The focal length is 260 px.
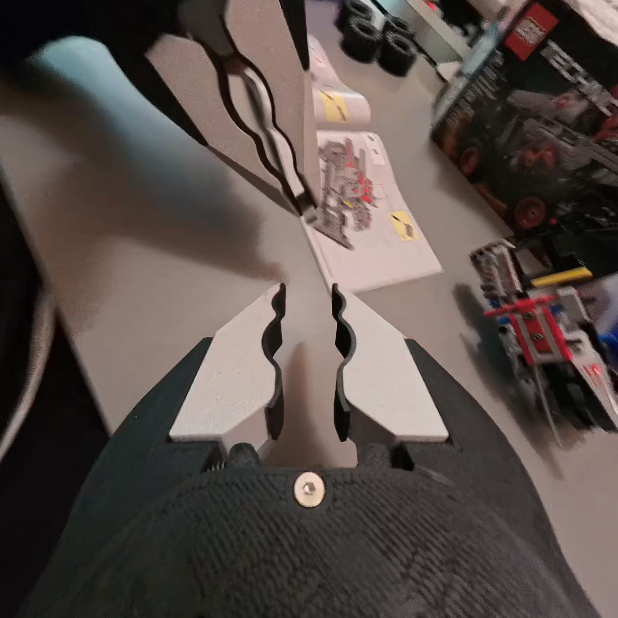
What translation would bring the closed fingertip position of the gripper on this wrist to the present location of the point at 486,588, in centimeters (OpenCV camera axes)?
(2.6, 5.6, -11.4)

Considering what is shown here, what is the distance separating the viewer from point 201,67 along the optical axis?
0.121m

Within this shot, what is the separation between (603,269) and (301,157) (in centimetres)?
33.7

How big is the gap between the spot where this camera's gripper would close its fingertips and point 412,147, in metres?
0.293

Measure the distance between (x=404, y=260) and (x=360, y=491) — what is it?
232mm

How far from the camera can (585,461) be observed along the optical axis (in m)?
0.220

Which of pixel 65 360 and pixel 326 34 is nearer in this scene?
pixel 65 360

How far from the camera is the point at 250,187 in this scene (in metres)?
0.232

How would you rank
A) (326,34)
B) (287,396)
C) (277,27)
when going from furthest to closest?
(326,34) → (287,396) → (277,27)

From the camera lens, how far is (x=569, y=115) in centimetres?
24.3

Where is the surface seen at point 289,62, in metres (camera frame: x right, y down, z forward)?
(-0.009, -0.114, 0.120)

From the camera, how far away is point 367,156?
0.282 metres

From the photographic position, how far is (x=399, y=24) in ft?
1.343

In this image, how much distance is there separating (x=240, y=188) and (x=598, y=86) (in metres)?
0.322

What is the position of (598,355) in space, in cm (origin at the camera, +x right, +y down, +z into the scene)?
(20.7, 3.3, 18.5)

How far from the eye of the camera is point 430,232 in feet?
0.908

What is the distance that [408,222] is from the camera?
0.273 metres

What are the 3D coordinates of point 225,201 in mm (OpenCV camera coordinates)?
(-71, -91, 219)

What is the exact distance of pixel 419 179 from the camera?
30.8cm

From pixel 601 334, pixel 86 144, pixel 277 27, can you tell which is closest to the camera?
pixel 277 27

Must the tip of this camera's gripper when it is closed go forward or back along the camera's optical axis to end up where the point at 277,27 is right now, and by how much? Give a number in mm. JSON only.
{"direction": "back", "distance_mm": 39}

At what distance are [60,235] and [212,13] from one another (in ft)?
0.517

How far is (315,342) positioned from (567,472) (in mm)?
233

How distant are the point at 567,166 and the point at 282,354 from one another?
0.335 metres

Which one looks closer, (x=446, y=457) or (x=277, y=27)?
(x=446, y=457)

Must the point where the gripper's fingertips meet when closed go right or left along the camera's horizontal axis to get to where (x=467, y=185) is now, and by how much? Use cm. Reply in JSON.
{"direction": "right", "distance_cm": 20.2}
